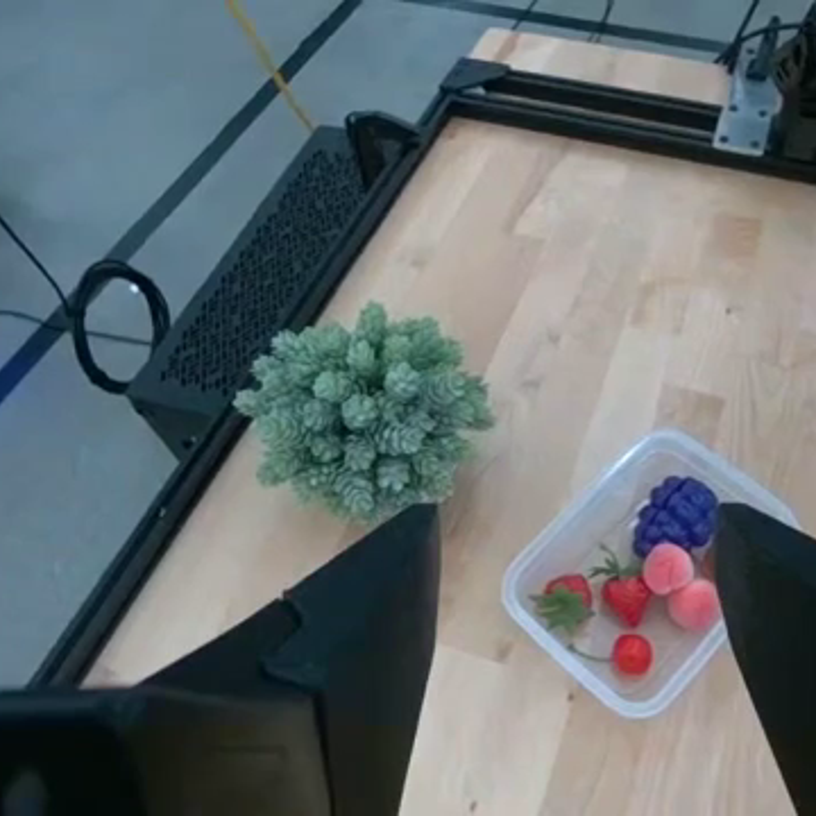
tool tip to the pink berry at (669,570), in tool frame
A) 9 cm left; 20 cm up; 31 cm forward
B) 9 cm right; 20 cm down; 31 cm forward
C) 9 cm left; 20 cm down; 31 cm forward
D) 9 cm right; 20 cm up; 31 cm forward
B
how far is the pale-green spiky ball in front of gripper along the direction its pointing
A) 65 cm
B) 30 cm
B
left or right of the gripper, the pale-green spiky ball?
A) right
B) left
B
